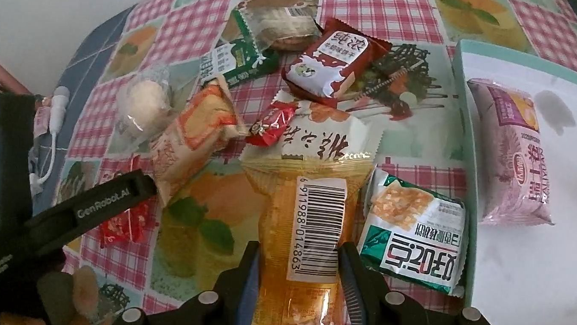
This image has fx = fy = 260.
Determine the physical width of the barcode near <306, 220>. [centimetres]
2.2 centimetres.
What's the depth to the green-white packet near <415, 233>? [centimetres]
13.0 centimetres.
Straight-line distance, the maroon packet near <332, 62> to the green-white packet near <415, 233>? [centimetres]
13.2 centimetres.
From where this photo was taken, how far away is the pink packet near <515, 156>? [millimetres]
114 millimetres.
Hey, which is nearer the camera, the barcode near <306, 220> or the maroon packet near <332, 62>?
The barcode.
